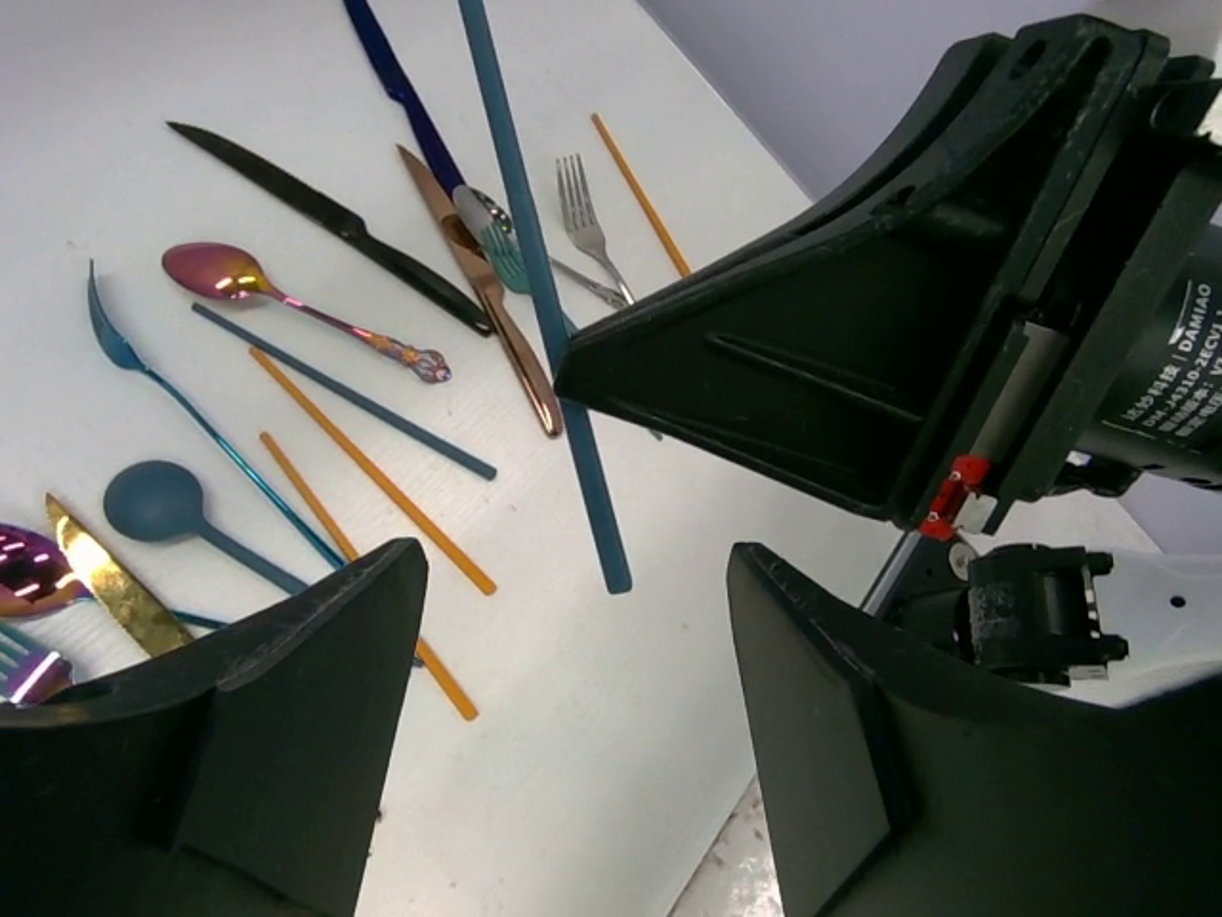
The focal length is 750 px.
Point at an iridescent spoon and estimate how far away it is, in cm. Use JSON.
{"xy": [218, 272], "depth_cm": 39.6}
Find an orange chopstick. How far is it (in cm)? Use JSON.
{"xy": [312, 409], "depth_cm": 40.5}
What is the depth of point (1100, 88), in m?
0.124
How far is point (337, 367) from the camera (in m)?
0.420
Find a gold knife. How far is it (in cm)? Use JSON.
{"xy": [447, 224], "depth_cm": 47.4}
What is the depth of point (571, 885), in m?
0.387
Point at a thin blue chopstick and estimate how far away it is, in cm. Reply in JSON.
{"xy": [617, 577], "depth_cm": 19.0}
